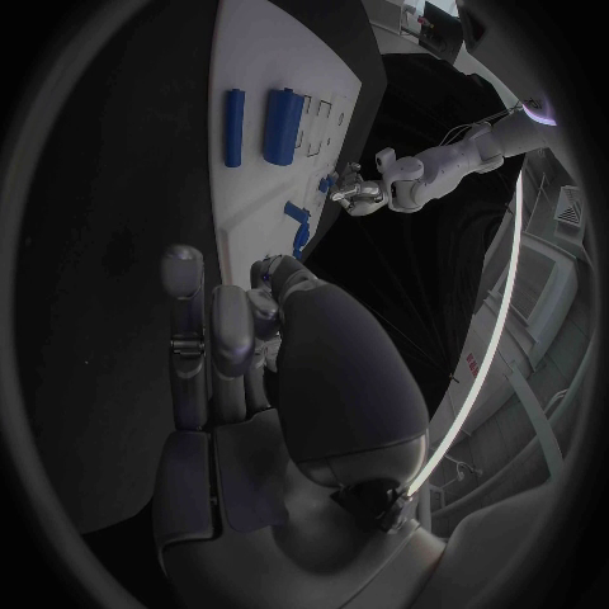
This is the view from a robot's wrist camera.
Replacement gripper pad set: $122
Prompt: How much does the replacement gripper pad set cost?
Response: The replacement gripper pad set costs $122.

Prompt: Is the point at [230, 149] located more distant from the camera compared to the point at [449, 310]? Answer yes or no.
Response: No.

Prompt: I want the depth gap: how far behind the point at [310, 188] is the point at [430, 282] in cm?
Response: 49.9 cm.

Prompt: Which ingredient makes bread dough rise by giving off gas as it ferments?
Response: Yeast

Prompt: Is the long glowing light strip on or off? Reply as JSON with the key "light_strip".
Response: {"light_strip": "on"}

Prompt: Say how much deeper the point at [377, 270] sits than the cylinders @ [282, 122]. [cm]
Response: 72.8 cm.

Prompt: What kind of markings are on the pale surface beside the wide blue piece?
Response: Dark rectangular outlines

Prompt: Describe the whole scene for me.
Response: A wide, round camera view shows a robot hand close up in front of a pale work surface with several blue pieces on it. A second robotic arm reaches in from the right towards the surface. The surroundings are mostly dark, with a bright curved light strip running down the right side.

